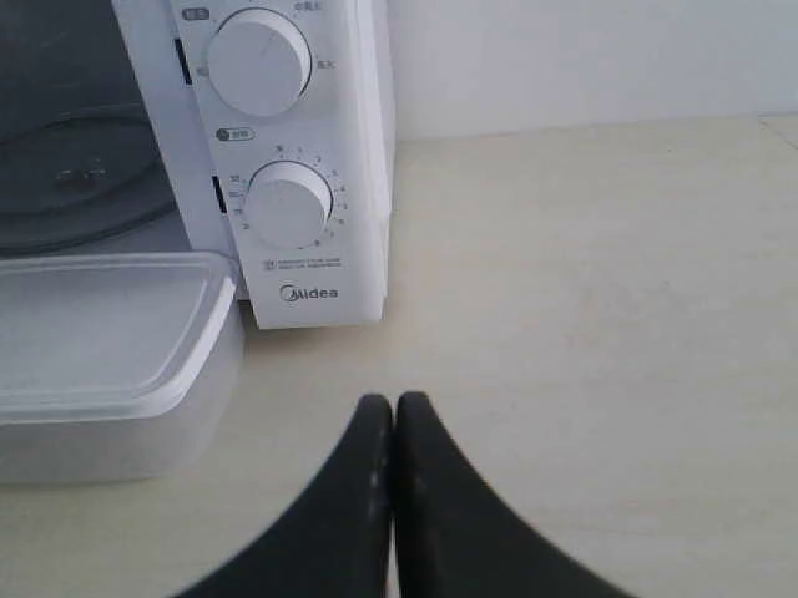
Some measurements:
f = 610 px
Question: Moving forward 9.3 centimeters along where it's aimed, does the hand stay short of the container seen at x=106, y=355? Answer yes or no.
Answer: Yes

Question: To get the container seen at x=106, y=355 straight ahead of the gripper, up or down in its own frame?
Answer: Down

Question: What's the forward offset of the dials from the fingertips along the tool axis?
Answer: Approx. 21.7 centimeters

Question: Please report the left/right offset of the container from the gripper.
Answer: 14.4 centimeters left

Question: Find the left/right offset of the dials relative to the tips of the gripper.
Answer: 5.4 centimeters left

